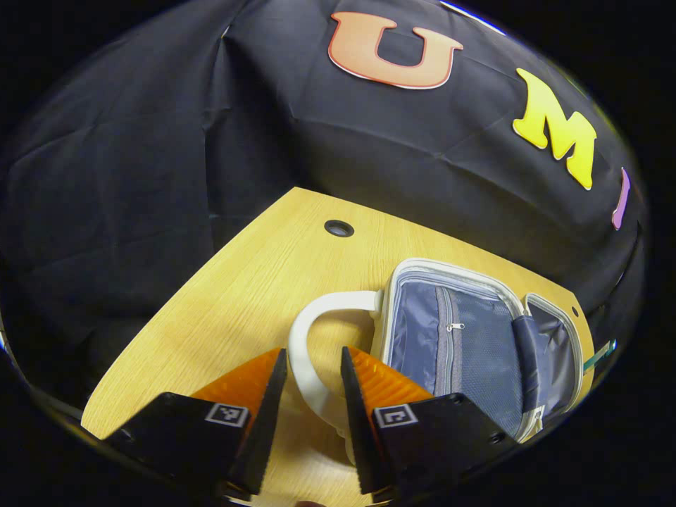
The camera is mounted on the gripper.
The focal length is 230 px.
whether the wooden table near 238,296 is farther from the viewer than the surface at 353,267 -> No
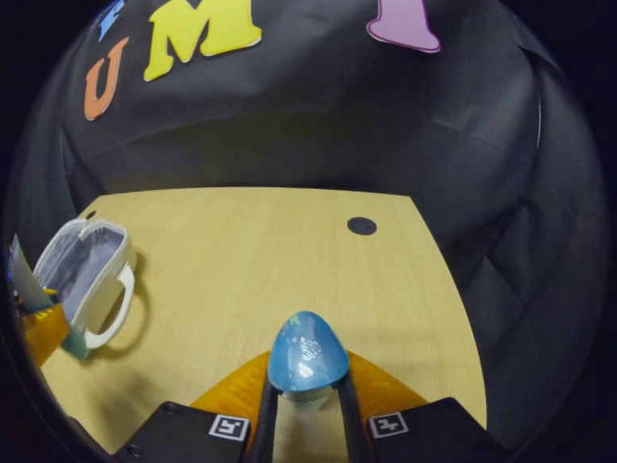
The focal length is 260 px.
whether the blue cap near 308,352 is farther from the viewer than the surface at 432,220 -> No
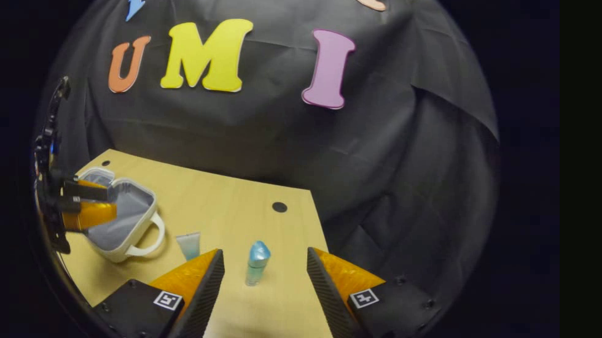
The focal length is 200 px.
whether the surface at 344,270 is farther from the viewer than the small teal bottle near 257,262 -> No
